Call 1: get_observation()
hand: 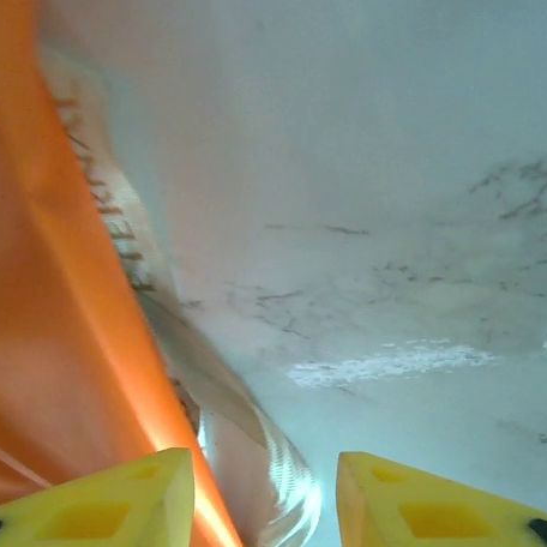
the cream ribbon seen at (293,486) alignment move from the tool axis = 9 mm right and 46 mm down.
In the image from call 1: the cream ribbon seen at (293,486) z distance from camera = 148 mm.
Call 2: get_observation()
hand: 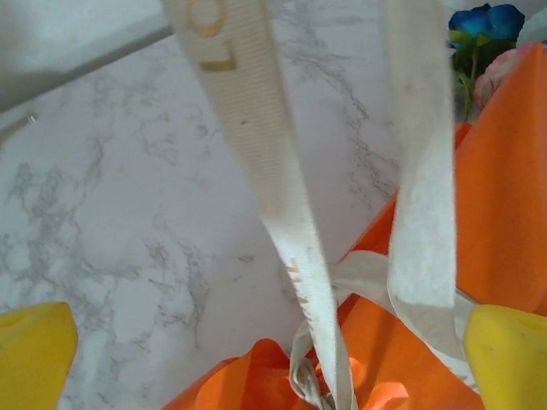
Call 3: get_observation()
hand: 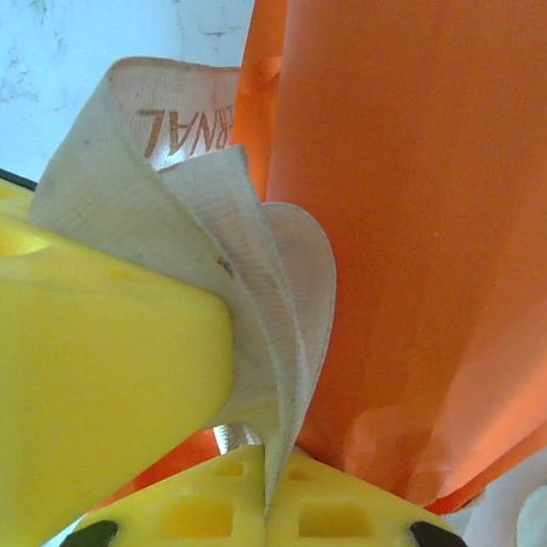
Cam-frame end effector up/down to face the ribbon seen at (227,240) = Up.
